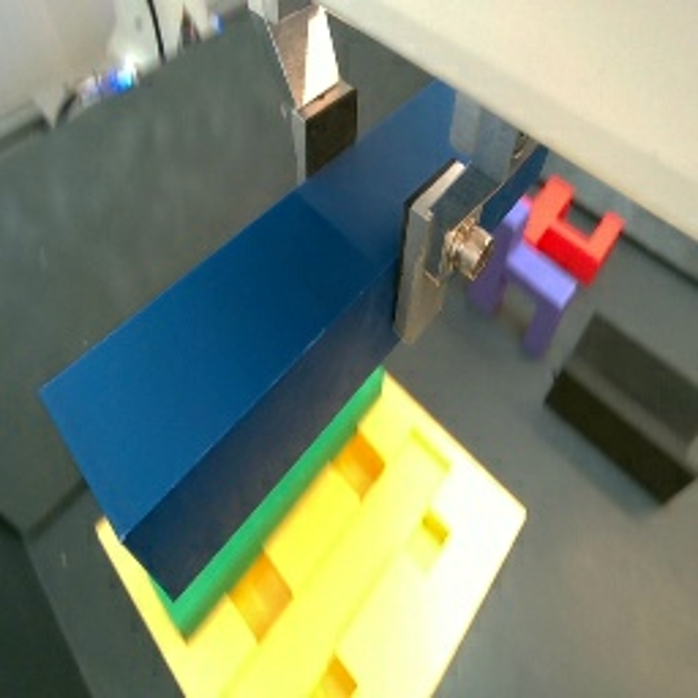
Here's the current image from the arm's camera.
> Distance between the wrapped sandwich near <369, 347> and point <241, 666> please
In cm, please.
Not in this picture
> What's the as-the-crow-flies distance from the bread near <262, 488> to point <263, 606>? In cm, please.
Bread not visible
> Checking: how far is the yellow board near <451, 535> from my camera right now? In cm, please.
31.4
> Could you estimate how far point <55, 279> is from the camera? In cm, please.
36.4
